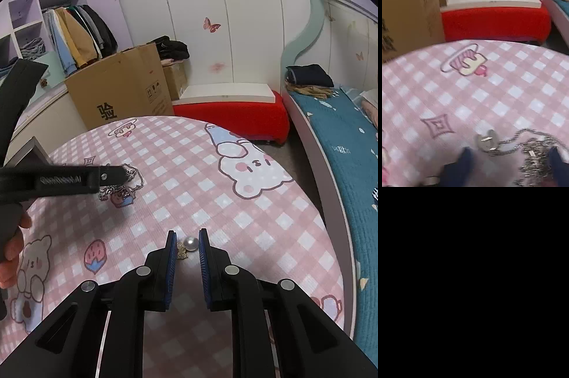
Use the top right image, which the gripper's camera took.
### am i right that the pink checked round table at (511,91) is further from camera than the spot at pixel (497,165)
Yes.

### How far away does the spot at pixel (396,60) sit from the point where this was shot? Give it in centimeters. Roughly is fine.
20 cm.

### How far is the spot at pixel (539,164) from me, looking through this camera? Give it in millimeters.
112 mm.

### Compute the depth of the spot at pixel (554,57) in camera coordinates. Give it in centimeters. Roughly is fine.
18 cm.

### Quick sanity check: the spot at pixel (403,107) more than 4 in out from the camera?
Yes.

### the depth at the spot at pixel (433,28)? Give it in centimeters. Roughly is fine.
79 cm.

